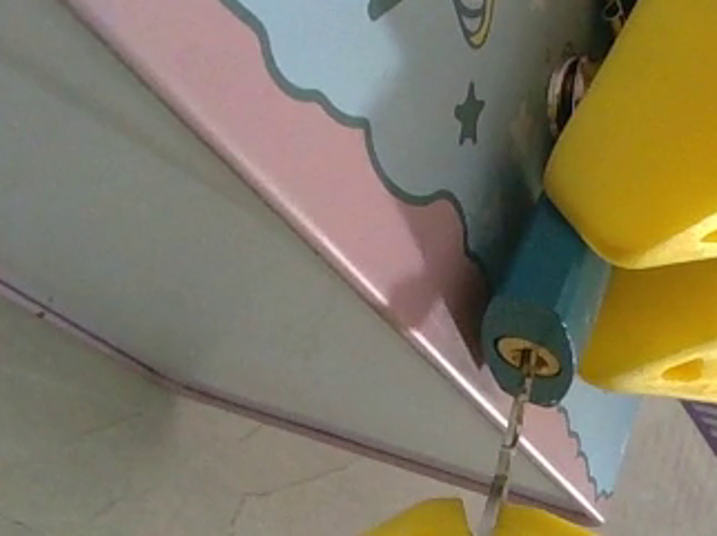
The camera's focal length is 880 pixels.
1. Camera distance of the spot at pixel x=87, y=352?
0.225 m.
2. Camera distance of the spot at pixel x=442, y=52?
0.089 m.
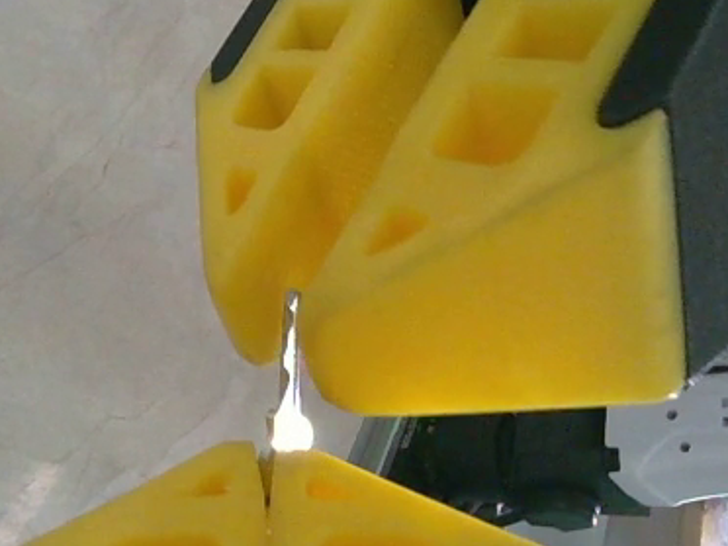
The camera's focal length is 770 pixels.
3. Camera distance of the spot at pixel x=186, y=161?
0.425 m.
4. Camera distance of the spot at pixel x=179, y=288?
0.408 m.
